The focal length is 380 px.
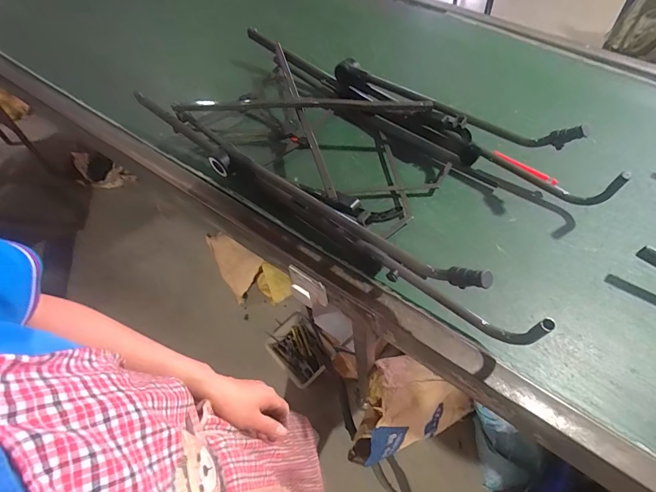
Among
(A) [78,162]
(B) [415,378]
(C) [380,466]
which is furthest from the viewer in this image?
(A) [78,162]

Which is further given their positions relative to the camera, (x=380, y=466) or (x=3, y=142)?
(x=3, y=142)

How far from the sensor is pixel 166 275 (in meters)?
1.80

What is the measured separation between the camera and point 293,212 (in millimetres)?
775

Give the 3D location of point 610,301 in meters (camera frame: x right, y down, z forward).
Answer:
(0.527, 0.103, 0.660)

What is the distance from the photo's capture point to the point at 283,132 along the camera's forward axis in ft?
3.15

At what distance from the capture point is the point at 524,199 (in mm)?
816

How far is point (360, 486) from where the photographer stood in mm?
1170

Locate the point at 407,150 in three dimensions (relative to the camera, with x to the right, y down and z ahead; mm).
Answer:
(195, -231, 905)

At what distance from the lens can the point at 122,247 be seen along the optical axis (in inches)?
72.63

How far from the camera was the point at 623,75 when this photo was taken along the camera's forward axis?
1.00 m

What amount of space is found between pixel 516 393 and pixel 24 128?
8.069 feet

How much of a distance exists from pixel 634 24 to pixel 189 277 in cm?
267.0

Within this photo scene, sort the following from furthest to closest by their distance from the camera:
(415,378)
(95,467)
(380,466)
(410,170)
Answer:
(380,466)
(415,378)
(410,170)
(95,467)

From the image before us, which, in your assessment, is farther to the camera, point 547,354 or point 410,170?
point 410,170

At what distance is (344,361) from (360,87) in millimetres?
916

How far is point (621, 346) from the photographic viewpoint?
1.989ft

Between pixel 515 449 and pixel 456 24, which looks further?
pixel 456 24

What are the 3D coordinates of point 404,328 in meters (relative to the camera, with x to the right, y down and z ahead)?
(0.135, 0.145, 0.653)

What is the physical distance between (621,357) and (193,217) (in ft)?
5.52

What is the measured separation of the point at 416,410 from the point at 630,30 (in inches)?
93.38

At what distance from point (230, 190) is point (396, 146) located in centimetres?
40.3

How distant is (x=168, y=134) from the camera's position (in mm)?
951
